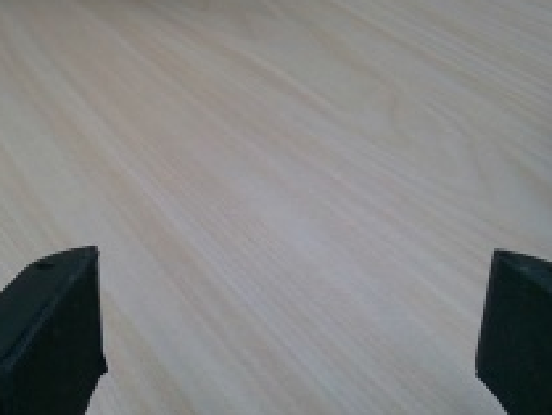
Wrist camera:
[INFO] the spot at <500, 165> observed depth: 22.2 cm.
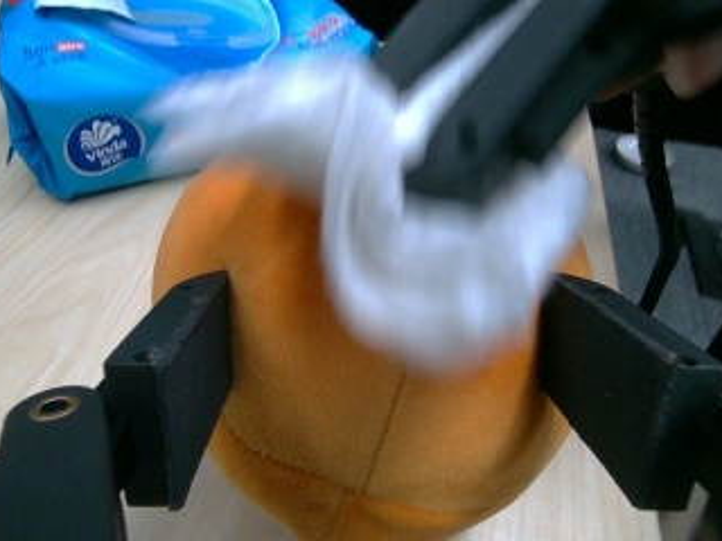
[INFO] the spot at <468, 86> observed depth: 6.7 cm.
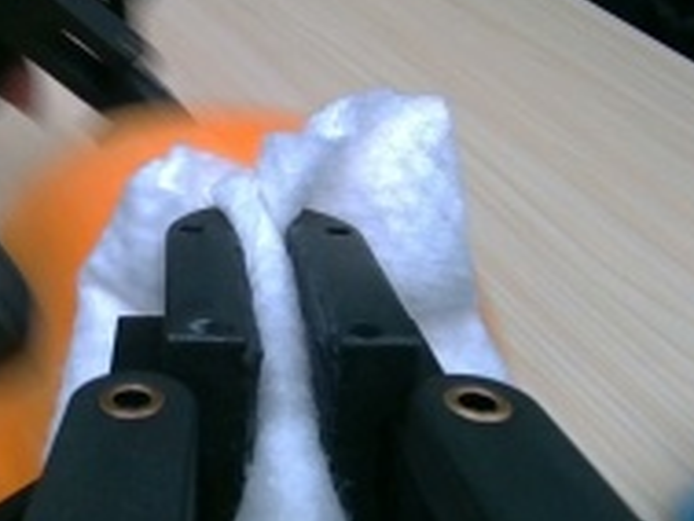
[INFO] the spot at <78, 471> observed depth: 5.7 cm.
